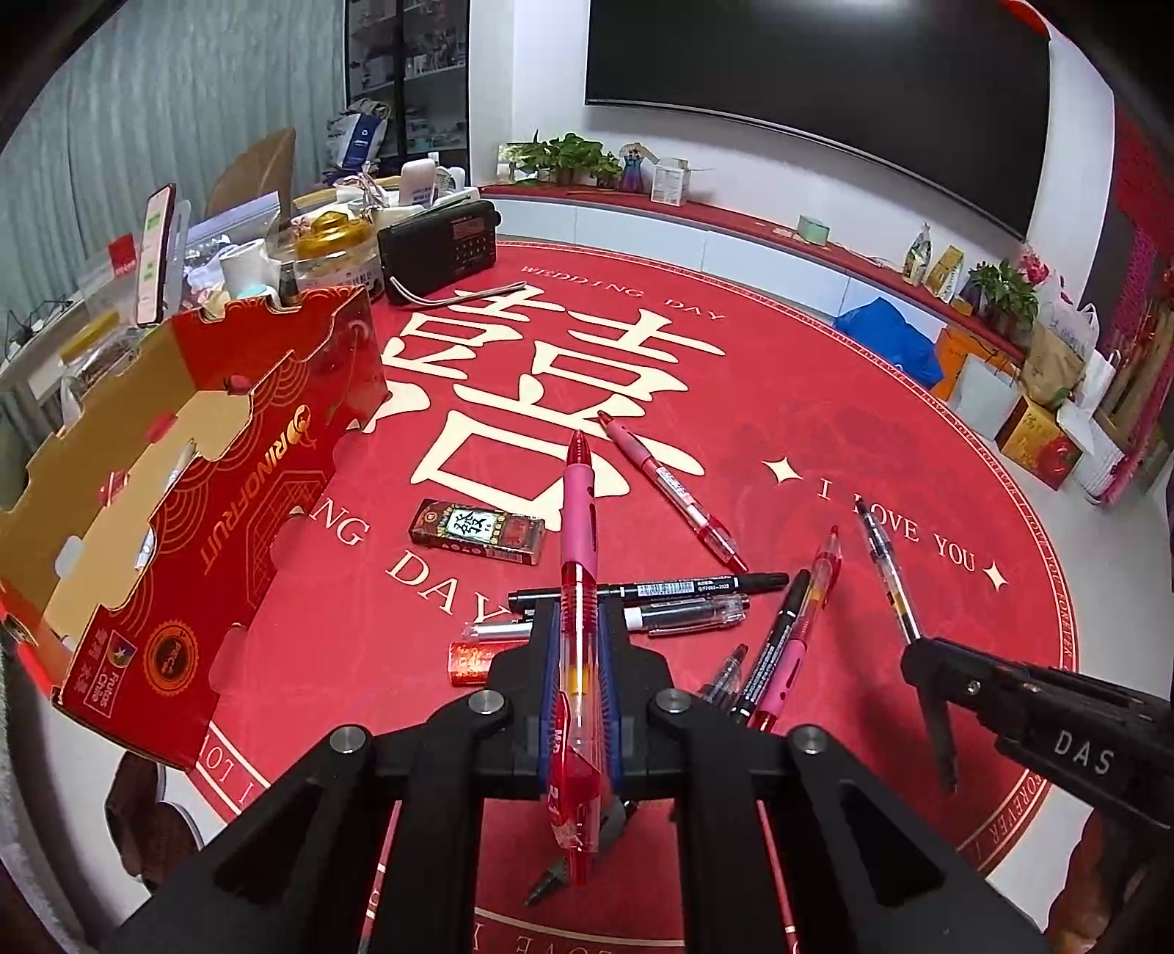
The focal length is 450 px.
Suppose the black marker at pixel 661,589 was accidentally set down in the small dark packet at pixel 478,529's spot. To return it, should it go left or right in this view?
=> Right.
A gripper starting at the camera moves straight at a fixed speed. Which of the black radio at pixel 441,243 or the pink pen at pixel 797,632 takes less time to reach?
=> The pink pen.
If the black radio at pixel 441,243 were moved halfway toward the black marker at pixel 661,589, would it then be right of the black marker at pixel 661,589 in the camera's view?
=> No.
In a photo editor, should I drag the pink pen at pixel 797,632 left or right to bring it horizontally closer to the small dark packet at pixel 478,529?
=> Left.
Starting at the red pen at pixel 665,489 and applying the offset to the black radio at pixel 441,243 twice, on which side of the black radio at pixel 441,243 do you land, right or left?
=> Left.
